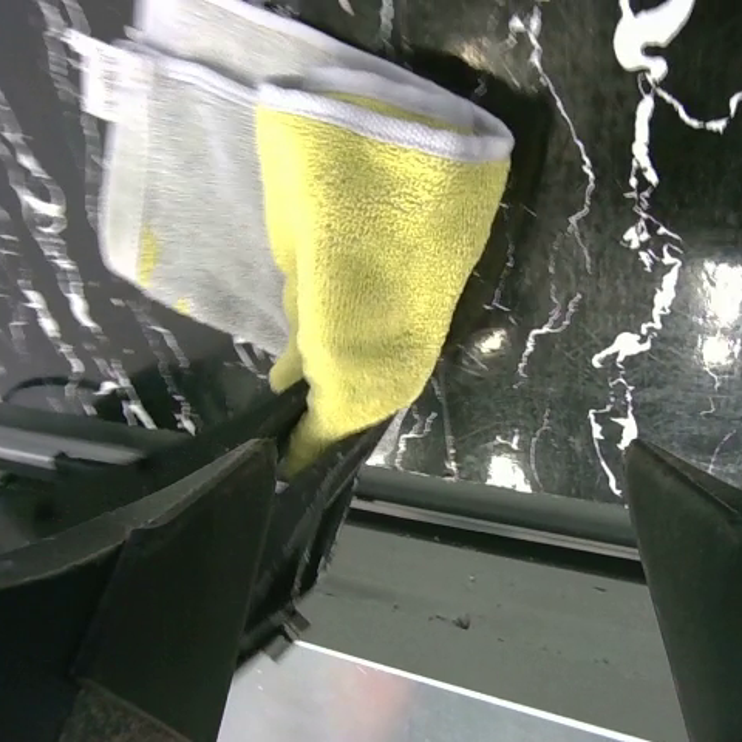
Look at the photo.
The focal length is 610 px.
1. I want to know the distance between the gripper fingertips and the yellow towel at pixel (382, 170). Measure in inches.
About 3.2in
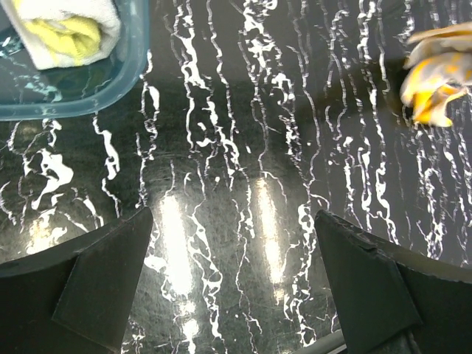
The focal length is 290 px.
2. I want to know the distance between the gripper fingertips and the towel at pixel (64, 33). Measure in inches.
About 9.5in
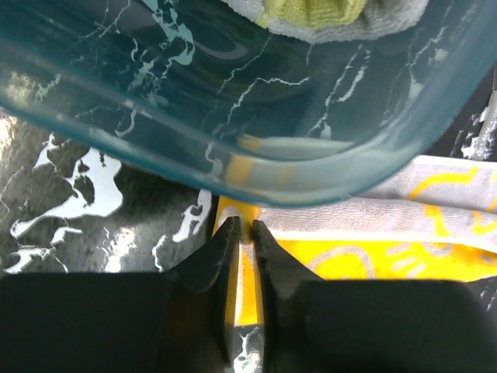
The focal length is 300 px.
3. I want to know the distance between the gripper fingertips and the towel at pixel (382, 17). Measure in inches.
About 4.2in
